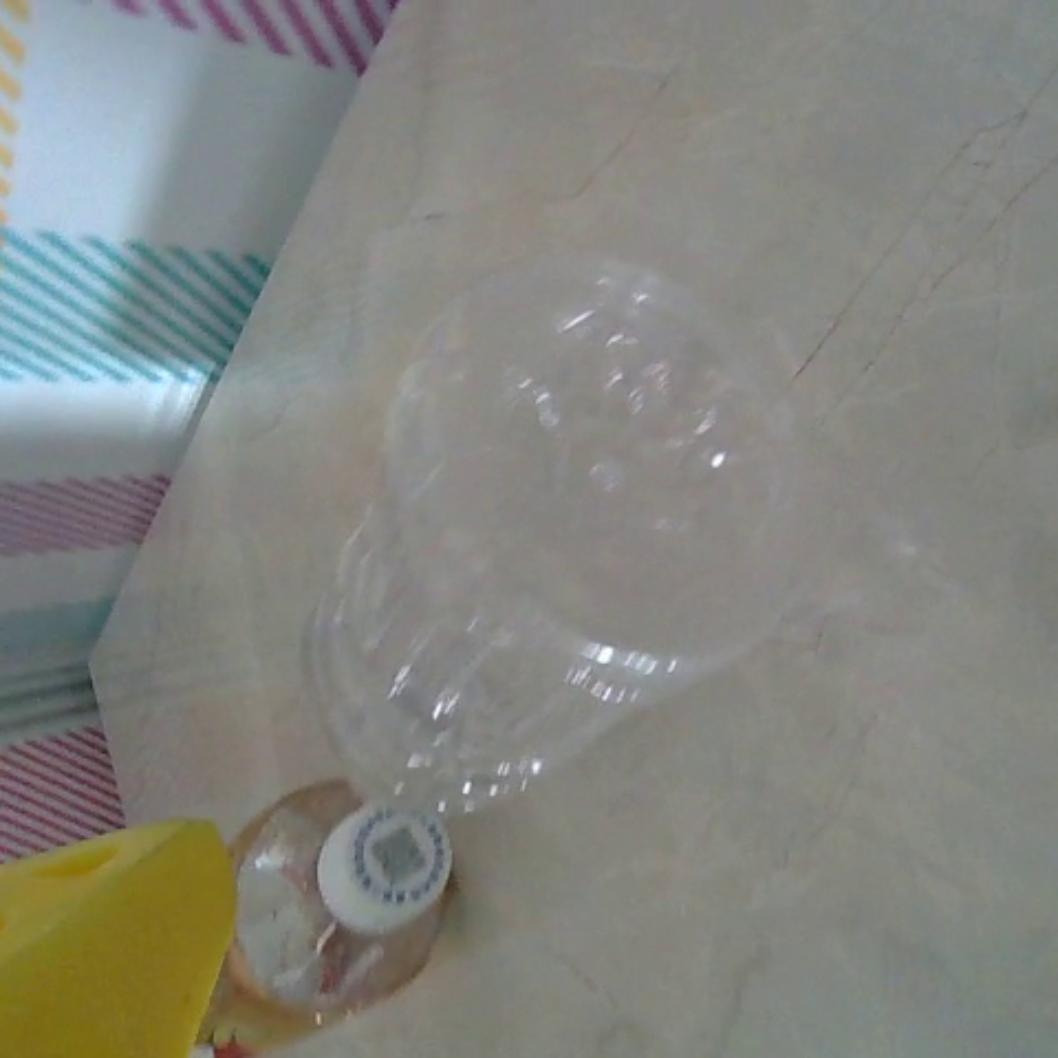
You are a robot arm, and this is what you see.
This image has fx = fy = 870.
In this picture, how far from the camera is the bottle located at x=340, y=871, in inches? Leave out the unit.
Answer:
8.4
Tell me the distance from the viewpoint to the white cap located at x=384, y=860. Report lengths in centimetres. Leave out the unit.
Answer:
21.3
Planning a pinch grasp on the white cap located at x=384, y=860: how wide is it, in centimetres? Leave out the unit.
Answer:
3.1
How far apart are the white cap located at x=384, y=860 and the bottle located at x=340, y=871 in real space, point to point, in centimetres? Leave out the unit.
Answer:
1.1
